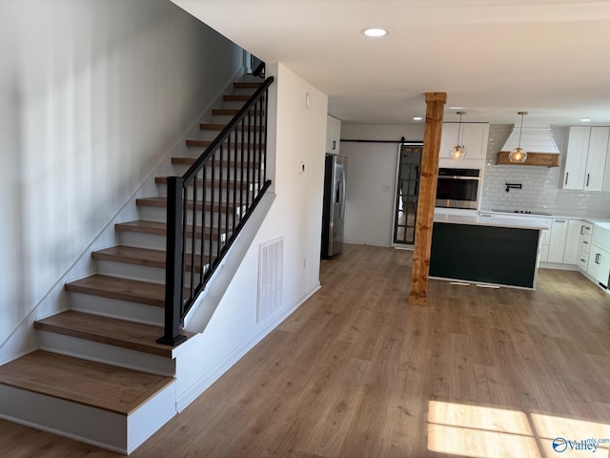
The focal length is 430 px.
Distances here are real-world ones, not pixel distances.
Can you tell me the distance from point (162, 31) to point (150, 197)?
1488 mm

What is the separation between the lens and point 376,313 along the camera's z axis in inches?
179

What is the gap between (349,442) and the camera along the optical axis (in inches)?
93.6

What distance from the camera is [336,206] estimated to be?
710cm

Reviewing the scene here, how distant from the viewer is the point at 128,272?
3.23m

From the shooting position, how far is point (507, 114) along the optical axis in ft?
19.9

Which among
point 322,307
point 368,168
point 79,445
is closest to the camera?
point 79,445

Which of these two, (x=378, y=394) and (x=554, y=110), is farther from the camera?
(x=554, y=110)

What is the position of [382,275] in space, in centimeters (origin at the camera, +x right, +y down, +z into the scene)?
(111, 66, 618)

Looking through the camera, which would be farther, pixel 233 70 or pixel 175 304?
pixel 233 70

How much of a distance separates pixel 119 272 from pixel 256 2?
6.95 ft

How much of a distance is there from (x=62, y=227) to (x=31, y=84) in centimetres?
92

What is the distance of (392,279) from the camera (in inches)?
235

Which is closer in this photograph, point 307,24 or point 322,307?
point 307,24

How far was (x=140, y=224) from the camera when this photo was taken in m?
3.54

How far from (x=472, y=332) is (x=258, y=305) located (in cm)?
206

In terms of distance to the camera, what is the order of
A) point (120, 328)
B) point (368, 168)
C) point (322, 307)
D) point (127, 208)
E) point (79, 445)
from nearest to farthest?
point (79, 445) → point (120, 328) → point (127, 208) → point (322, 307) → point (368, 168)

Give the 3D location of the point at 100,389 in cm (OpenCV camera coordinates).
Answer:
(-112, 88, 238)

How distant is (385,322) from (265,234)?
1552mm

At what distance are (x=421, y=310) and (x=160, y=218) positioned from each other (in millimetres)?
2850

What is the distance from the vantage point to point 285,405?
2.71 m

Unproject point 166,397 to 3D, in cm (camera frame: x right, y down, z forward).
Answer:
(-79, 96, 246)

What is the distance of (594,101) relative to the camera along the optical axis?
4707mm
